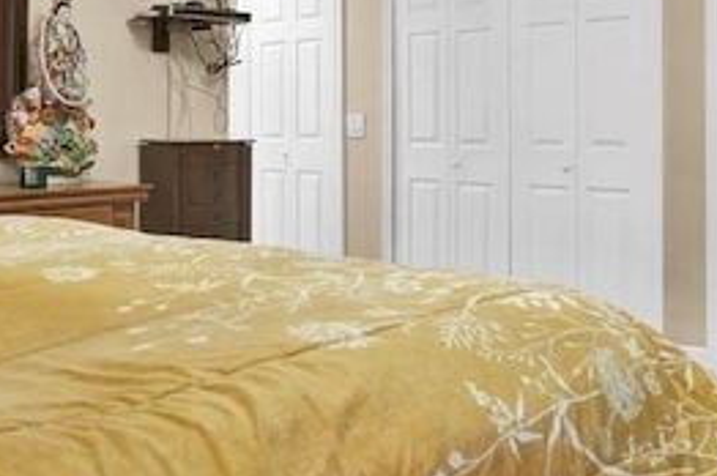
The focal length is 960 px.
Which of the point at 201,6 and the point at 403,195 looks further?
the point at 403,195

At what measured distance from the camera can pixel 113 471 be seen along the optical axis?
903mm

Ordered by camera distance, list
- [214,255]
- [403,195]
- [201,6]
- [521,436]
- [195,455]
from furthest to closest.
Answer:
[403,195] > [201,6] > [214,255] > [521,436] > [195,455]

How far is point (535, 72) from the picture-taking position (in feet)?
15.1

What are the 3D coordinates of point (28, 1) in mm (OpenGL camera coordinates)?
(-1408, 1014, -4012)

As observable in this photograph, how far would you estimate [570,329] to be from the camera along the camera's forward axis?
147 cm

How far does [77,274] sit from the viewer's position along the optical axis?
5.51ft

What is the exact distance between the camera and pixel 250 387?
3.57ft

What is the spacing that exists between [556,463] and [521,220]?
11.6 ft

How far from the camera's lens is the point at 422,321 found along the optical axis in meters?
1.39

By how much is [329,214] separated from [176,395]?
4.45m

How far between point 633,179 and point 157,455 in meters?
3.74

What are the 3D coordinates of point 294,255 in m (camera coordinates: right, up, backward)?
(-0.13, -0.03, -1.99)

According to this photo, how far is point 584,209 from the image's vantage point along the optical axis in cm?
453

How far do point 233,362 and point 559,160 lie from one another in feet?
12.0

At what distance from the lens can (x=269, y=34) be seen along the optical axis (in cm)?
569

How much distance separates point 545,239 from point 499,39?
1022 mm

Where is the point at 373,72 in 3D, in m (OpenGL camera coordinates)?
(0.08, 0.92, -5.24)

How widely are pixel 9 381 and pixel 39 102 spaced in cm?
307

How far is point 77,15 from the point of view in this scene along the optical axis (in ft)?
13.8

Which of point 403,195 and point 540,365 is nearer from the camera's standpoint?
point 540,365

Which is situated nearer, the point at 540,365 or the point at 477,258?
the point at 540,365

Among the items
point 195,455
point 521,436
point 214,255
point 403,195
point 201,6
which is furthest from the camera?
point 403,195
